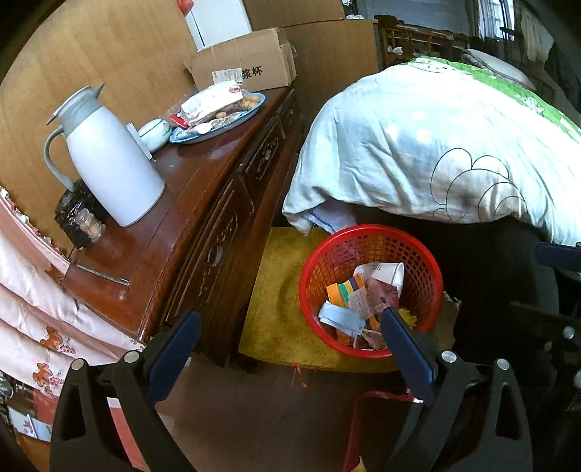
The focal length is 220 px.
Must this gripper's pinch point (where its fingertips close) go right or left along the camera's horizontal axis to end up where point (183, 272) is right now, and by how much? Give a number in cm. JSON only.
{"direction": "left", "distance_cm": 16.9}

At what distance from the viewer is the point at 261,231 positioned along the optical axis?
0.585 metres

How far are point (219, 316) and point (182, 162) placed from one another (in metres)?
0.361

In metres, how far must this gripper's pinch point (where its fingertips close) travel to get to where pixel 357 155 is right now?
0.208

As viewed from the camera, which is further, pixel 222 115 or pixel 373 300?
pixel 222 115

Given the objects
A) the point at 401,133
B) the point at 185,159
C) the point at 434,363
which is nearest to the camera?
the point at 434,363

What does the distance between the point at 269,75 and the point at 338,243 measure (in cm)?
69.2

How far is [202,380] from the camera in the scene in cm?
63.2

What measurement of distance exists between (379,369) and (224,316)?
1.094 feet

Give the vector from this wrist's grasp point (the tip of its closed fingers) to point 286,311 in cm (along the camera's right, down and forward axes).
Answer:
(-1.1, 10.4, 34.1)

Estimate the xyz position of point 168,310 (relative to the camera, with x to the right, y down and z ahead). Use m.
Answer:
(-0.185, 0.094, 0.290)

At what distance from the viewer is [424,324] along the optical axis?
23.7cm

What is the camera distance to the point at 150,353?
6.8 centimetres

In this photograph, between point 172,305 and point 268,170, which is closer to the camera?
point 172,305

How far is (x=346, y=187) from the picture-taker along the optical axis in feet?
0.939

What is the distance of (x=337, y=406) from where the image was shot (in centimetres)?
50.1

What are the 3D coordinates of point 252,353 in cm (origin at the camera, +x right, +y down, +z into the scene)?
(-8.4, 23.0, 44.1)

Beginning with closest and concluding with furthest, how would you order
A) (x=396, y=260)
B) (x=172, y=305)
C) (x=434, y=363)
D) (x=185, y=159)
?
(x=434, y=363), (x=172, y=305), (x=396, y=260), (x=185, y=159)

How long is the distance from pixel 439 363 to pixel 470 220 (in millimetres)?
223

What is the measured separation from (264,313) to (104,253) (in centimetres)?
38.4

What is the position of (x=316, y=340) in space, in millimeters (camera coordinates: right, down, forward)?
(48, 187, 420)

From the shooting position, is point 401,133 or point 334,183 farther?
point 334,183

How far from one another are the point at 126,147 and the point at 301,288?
0.399m

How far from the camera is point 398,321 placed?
0.093 metres

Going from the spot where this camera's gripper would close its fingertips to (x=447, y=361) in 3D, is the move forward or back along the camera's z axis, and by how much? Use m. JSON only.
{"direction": "back", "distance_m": 0.069}

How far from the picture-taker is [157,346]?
7.2 cm

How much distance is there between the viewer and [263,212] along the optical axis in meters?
0.587
